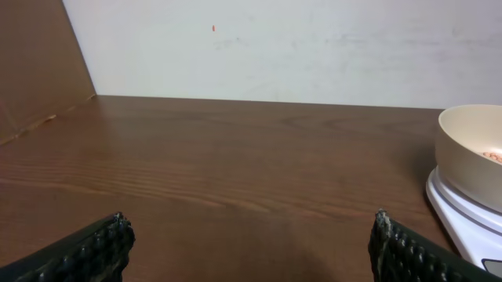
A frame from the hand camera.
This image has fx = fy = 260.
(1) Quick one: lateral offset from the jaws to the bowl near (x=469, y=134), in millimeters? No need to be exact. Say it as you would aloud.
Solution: Right two hundred eighty-eight millimetres
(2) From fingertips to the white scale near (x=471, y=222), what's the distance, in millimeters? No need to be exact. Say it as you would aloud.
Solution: Two hundred ninety-four millimetres
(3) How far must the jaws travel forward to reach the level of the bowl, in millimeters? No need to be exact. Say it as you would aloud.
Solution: Two hundred thirty-five millimetres
